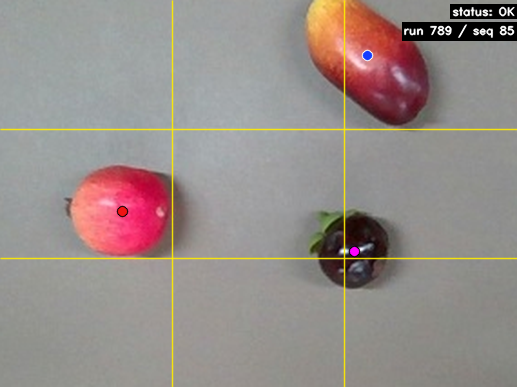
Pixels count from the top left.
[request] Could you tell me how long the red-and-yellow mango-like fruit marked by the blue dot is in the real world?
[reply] 11.8 cm.
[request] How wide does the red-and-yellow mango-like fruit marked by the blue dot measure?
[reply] 6.3 cm.
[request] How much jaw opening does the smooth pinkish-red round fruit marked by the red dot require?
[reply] 8.5 cm.
